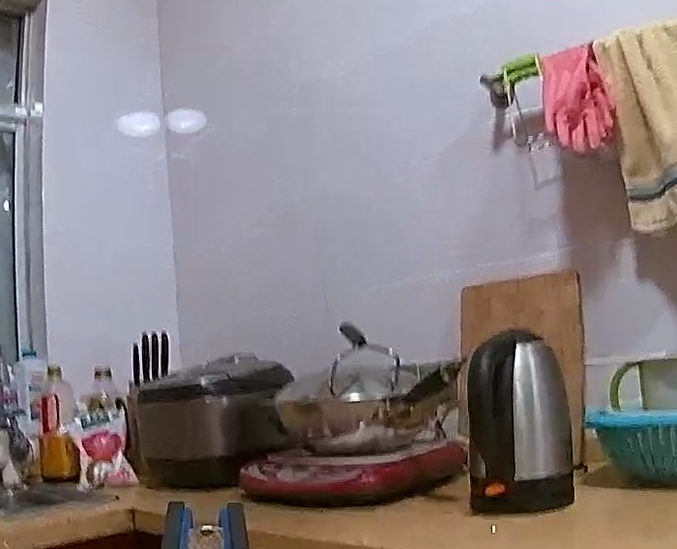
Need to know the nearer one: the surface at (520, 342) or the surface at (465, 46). surface at (520, 342)
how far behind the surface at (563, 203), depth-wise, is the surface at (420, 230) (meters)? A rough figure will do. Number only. 0.2
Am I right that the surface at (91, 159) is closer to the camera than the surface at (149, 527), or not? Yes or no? No
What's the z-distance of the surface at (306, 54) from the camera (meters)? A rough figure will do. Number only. 1.5
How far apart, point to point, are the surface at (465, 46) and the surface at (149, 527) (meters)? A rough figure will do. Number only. 1.2
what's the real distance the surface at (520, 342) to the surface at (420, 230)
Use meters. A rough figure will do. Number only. 0.6
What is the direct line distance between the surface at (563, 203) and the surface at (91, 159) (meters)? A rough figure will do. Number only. 1.3
